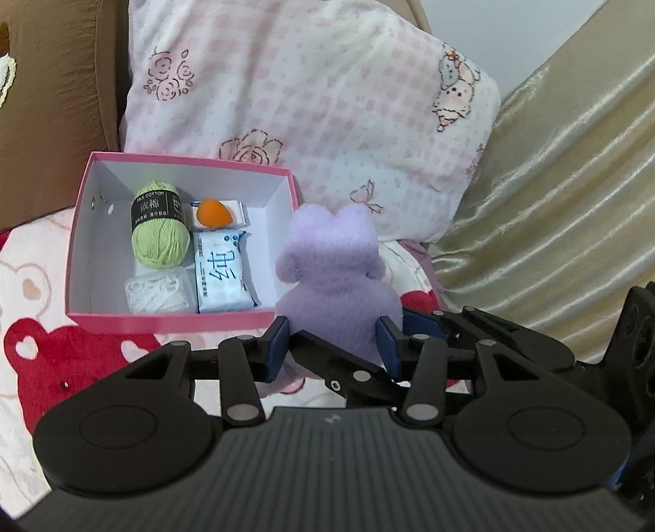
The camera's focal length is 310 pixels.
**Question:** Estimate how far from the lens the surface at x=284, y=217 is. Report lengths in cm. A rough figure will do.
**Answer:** 44 centimetres, roughly.

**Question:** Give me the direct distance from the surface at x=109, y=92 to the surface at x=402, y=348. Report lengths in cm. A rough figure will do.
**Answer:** About 43 centimetres apart.

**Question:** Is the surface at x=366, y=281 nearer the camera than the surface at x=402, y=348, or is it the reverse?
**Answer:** The surface at x=402, y=348 is closest.

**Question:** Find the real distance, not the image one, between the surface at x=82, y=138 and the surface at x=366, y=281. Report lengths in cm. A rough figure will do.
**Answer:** Straight line: 38 centimetres.

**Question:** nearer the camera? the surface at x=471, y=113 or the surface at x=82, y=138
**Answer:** The surface at x=82, y=138.

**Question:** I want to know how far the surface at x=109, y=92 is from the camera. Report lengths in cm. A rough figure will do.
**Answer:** It's 28 centimetres away.

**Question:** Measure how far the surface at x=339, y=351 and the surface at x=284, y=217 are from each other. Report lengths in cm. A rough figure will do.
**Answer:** Best guess: 33 centimetres.

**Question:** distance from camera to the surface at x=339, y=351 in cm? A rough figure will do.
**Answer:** Approximately 12 centimetres.

